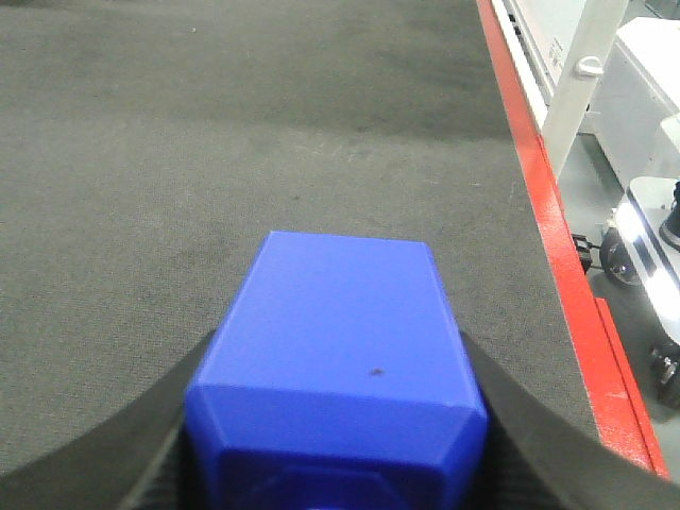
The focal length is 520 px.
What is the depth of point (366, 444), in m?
0.077
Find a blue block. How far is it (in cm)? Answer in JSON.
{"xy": [334, 397], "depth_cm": 8.0}
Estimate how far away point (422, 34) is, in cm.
85.1
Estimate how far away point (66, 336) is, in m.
0.375
